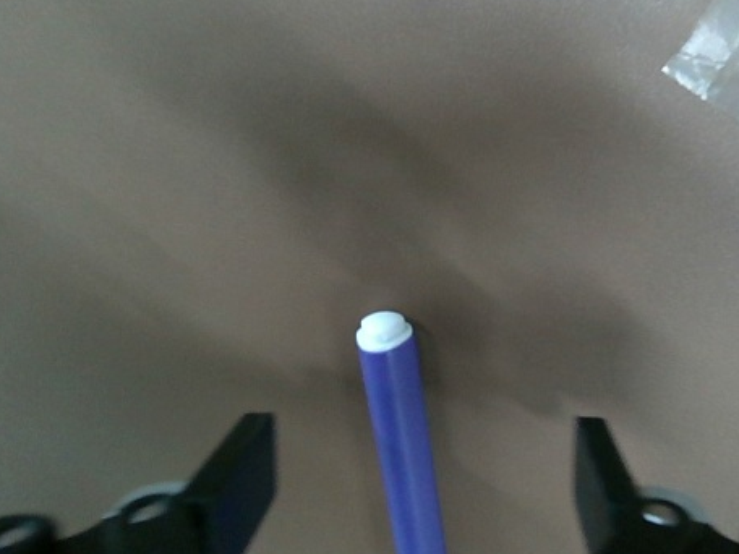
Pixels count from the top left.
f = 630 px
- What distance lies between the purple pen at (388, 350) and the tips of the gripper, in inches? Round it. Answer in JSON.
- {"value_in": 1}
